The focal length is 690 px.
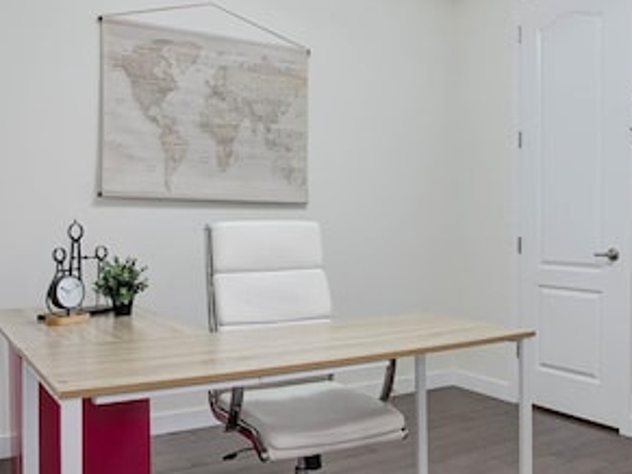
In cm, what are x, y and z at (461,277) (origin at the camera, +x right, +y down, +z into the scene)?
(102, 28, 476)

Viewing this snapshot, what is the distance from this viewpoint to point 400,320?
264cm

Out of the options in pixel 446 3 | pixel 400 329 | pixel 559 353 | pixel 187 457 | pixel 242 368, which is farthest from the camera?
pixel 446 3

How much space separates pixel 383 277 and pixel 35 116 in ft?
7.59

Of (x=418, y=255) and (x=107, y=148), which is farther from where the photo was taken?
(x=418, y=255)

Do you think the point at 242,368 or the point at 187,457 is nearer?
the point at 242,368

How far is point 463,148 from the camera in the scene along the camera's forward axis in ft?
15.6

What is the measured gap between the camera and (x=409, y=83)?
464 centimetres

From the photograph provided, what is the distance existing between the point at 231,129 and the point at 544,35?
6.54ft

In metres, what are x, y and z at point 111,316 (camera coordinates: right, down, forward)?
(-0.83, 0.32, 2.85)

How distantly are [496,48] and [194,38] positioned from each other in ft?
6.57

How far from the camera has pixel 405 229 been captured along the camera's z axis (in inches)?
182

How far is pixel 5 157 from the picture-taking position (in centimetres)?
337

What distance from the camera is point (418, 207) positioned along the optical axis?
15.4 feet

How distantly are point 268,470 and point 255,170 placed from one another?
168 centimetres

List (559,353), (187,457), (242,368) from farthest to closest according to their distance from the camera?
(559,353) → (187,457) → (242,368)

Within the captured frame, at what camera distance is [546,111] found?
4.12 m

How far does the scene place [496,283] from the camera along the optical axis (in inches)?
177

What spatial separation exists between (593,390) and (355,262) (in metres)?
1.61

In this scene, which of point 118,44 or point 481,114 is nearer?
point 118,44

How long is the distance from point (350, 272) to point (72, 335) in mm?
2329

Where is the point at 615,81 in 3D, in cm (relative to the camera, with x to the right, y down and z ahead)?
(167, -86, 370)

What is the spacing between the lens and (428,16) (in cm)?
472
